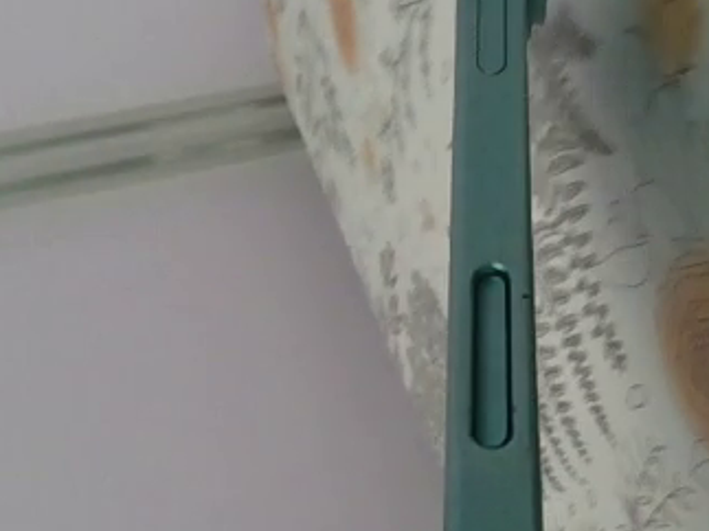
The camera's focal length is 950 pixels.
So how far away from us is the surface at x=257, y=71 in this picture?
Close to 22.3in.

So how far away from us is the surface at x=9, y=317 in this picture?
Close to 19.6in.

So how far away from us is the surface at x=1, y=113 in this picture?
Close to 21.3in.

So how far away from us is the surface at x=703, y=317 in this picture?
Close to 6.0in.

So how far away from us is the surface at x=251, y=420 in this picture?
Close to 17.9in.

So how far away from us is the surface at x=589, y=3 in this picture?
Close to 6.6in.

